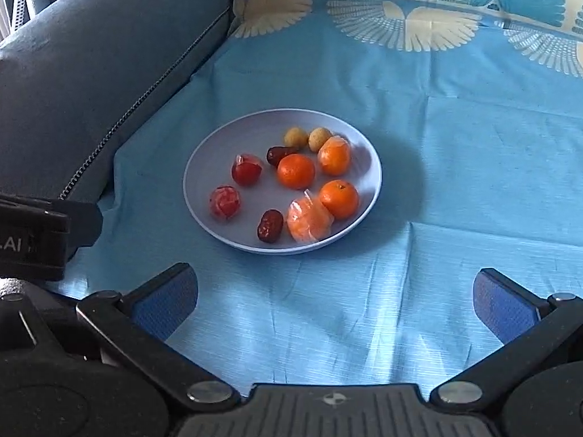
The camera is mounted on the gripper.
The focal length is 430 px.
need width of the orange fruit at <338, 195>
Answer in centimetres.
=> 3.8
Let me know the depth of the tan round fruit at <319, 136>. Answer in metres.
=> 0.461
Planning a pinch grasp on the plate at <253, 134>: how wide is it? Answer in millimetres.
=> 196
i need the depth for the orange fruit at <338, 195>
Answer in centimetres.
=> 39.0
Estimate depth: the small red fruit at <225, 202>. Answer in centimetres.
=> 38.6
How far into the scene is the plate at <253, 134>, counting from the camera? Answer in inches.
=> 18.6
